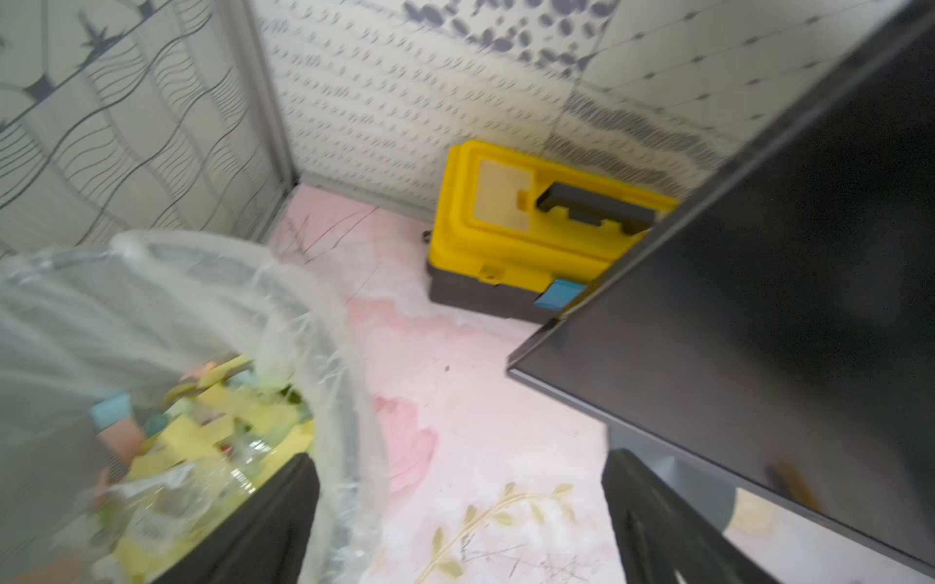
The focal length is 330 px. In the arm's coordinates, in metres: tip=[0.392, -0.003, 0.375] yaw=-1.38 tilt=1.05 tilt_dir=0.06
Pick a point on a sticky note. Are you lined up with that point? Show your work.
Sticky note: pixel (108, 410)
Where the gripper would land if it went straight down: (399, 498)
Gap right in the picture: about -0.237 m
Gap up in the picture: about 0.052 m
Picture right, in the arm's axes = (cos(yaw), sin(yaw)) = (cos(-1.38), sin(-1.38)) = (0.190, -0.982)
Picture up, in the arm's axes = (-sin(yaw), cos(yaw)) = (0.982, 0.190)
Move = gap right * picture right + gap up * picture up = -0.237 * (0.190, -0.982) + 0.052 * (0.982, 0.190) = (0.006, 0.243) m
Goal = tip + move = (0.392, -0.003) + (0.006, 0.243) = (0.398, 0.240) m
Length of the move = sqrt(0.006^2 + 0.243^2) = 0.243 m
Lined up (within 0.02 m)? 0.243 >= 0.02, so no
